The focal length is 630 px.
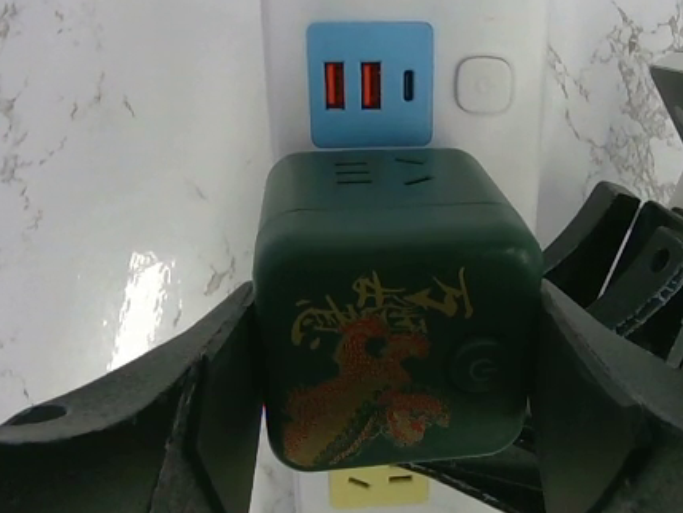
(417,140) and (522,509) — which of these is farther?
(522,509)

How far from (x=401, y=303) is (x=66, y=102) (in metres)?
0.21

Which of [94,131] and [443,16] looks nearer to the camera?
[443,16]

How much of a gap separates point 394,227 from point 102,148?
193mm

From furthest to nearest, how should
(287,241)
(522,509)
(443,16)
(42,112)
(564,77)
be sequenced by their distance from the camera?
(564,77) → (42,112) → (522,509) → (443,16) → (287,241)

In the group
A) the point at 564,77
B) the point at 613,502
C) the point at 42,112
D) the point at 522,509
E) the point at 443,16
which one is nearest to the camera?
the point at 613,502

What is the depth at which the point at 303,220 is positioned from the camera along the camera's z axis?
4.73 inches

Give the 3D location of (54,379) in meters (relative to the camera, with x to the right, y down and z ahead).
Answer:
(-0.116, 0.050, 0.270)

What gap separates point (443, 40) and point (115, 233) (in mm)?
174

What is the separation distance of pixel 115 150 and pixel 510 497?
0.20 meters

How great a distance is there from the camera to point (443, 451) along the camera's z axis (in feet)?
0.44

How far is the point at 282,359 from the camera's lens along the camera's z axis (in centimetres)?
12.1

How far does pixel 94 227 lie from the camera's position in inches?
10.67

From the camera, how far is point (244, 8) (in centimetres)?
27.8

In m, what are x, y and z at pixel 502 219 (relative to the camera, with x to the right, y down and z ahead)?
(0.031, -0.007, 0.119)

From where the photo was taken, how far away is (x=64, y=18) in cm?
26.7

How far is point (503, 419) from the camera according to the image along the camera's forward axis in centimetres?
13.0

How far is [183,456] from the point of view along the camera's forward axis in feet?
0.31

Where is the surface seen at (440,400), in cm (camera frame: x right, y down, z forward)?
(2.0, 2.9, 12.7)

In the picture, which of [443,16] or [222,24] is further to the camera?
[222,24]

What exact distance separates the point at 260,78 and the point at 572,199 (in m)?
0.16

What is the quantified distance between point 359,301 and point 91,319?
0.19 meters

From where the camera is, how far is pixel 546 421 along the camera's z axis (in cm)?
12.9
